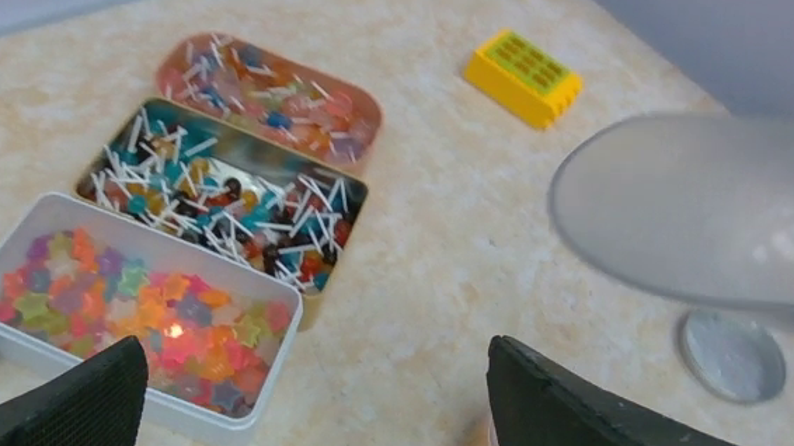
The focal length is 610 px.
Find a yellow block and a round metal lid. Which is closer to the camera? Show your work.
Yellow block: pixel (511, 70), depth ~ 58.5 cm
Round metal lid: pixel (730, 351), depth ~ 48.7 cm
Depths: 48.7 < 58.5
Answer: round metal lid
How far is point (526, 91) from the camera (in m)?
0.579
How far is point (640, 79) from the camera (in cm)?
66.7
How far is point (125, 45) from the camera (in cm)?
56.6
